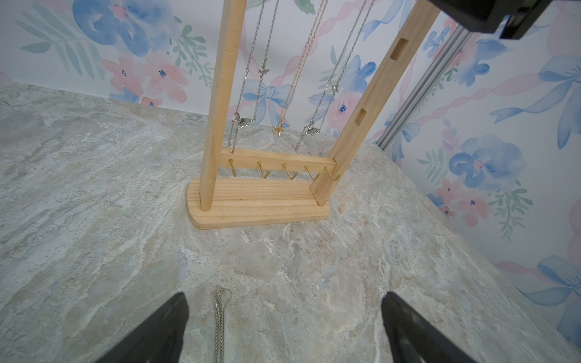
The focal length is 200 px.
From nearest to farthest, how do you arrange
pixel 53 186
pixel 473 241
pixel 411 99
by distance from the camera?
pixel 53 186, pixel 473 241, pixel 411 99

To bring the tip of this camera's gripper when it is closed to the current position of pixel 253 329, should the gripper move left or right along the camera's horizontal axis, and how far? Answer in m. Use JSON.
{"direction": "left", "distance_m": 0.036}

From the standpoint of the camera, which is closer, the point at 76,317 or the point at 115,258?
the point at 76,317

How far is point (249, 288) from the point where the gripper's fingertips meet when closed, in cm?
17.3

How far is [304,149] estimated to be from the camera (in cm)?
54.6

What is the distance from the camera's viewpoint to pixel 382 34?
52.9 centimetres

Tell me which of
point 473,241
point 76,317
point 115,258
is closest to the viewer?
point 76,317

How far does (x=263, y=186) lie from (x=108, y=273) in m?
0.226

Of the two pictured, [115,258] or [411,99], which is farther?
[411,99]

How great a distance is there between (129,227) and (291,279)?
0.700ft

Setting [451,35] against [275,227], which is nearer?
[275,227]

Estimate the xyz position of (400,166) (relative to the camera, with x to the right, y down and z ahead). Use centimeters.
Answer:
(42.1, -6.1, 74.9)

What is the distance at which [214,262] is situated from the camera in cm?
25.5

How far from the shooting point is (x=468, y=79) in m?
0.576

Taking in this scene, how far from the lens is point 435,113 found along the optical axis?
65.0cm

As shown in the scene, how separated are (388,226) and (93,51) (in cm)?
65.1

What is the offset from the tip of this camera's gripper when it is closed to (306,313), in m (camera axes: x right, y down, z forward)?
(0.025, 0.099, 0.157)

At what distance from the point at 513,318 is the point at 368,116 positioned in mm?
460

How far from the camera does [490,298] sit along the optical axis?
398 millimetres

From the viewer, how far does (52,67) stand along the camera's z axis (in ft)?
1.177

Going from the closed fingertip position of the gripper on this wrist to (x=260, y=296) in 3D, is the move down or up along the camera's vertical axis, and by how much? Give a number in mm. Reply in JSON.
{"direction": "down", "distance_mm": 76}

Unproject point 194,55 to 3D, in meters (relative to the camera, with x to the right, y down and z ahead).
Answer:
(-0.191, -0.251, 0.421)

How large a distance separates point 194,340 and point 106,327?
77 millimetres

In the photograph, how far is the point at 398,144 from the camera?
75.8 cm

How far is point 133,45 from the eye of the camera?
1.243 feet

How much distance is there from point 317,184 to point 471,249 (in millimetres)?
438

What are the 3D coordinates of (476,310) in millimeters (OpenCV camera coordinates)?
(339, 210, 360)
